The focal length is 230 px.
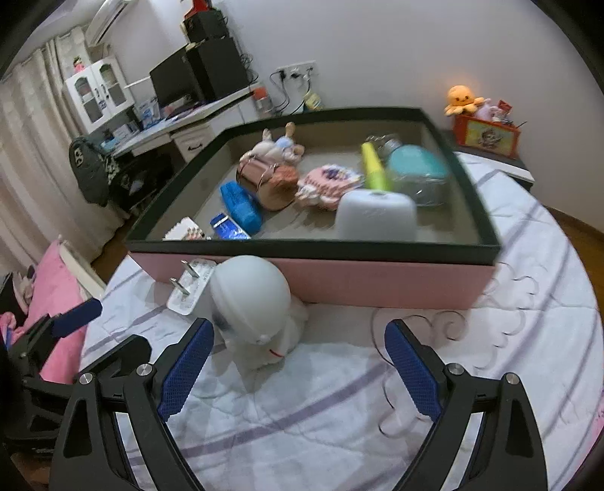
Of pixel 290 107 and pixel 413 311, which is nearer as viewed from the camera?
pixel 413 311

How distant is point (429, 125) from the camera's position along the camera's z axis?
190mm

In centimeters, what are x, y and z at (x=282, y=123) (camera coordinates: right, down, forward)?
(-2.0, -18.1, 27.5)

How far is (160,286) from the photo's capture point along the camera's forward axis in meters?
0.20

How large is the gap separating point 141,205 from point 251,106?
3.984ft

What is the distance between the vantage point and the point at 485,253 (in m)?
0.09

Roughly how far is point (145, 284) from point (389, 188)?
9.83 inches

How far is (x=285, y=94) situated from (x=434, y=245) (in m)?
1.42

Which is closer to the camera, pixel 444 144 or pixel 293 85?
pixel 444 144

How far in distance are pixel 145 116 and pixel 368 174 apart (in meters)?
2.35

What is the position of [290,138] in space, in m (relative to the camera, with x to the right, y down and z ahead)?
(-0.009, -0.156, 0.273)

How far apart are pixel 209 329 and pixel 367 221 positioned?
0.10m

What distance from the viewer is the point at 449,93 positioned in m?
0.68

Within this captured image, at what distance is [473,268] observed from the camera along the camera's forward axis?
0.302 ft

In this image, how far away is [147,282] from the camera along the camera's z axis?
20.6cm

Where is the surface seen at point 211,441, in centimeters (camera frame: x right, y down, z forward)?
(-5.3, 11.3, 10.4)

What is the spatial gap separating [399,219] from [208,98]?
1299 millimetres

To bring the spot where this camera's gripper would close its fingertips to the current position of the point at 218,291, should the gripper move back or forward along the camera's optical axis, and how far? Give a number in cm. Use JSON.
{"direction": "back", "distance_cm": 2.9}

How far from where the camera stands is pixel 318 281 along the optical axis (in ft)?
0.42

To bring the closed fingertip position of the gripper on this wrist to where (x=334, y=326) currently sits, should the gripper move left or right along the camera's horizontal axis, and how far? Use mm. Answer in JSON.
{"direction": "right", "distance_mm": 22}

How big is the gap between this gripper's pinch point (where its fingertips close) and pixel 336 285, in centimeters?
3.0

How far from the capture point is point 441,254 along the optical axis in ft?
0.31

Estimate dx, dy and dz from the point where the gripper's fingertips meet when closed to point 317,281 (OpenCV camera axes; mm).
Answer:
(10, -24, 1)

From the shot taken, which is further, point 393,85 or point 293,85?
point 293,85

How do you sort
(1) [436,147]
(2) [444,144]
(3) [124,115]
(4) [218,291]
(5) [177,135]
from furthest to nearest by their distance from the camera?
(3) [124,115], (5) [177,135], (1) [436,147], (2) [444,144], (4) [218,291]

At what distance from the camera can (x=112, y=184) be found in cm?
121.9

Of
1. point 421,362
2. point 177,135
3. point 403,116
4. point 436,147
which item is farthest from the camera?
point 177,135
